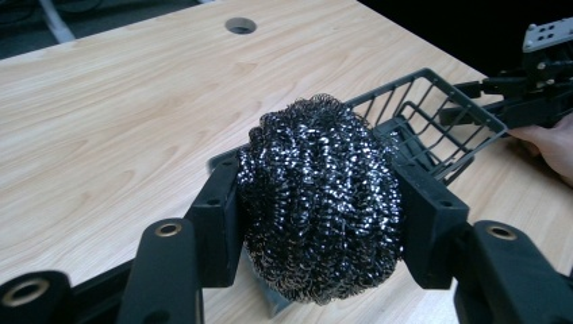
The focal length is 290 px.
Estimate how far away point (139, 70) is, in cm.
37.3
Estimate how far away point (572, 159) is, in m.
0.324
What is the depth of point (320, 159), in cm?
7.8
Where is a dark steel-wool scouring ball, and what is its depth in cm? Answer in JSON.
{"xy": [319, 193], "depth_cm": 7.5}
